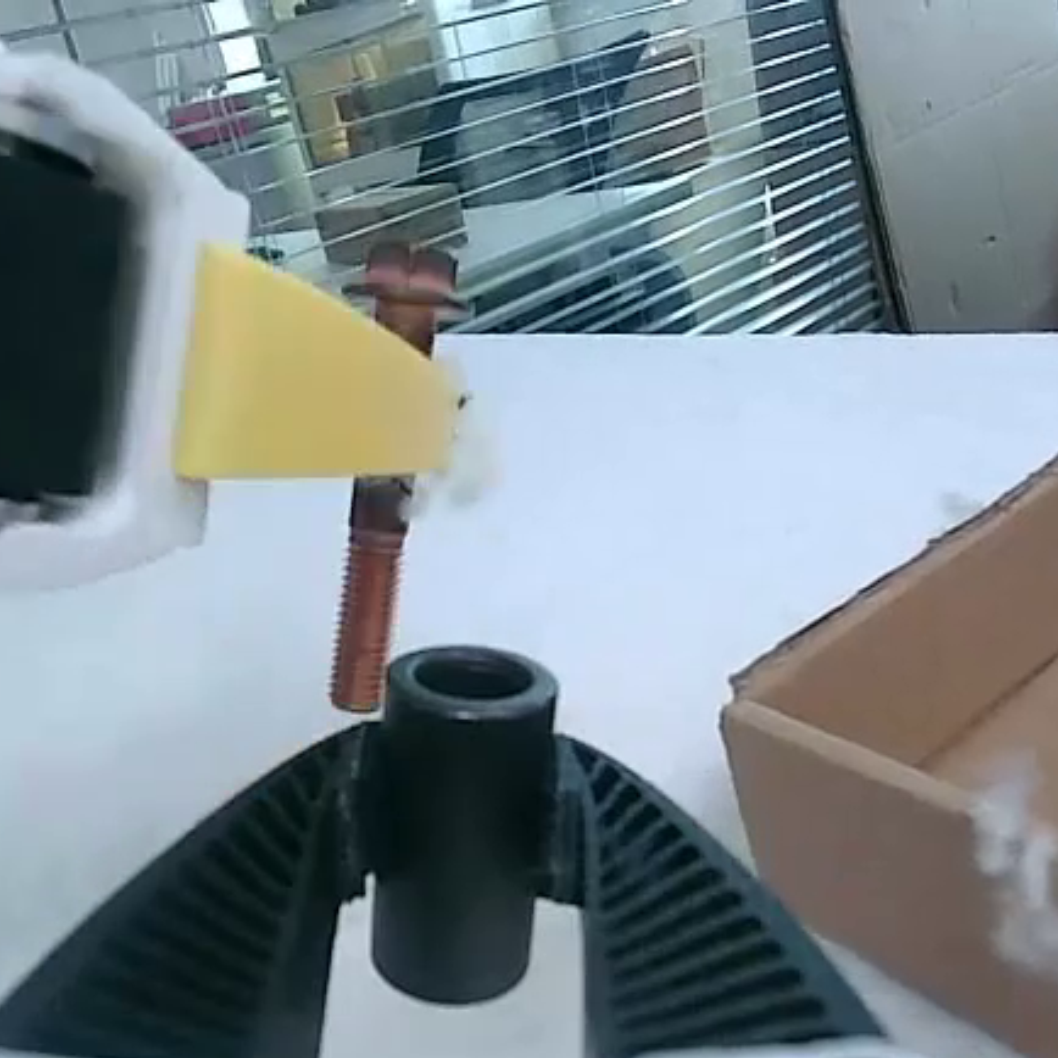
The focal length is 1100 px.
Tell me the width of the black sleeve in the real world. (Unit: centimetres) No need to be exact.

2

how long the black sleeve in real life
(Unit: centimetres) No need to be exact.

4

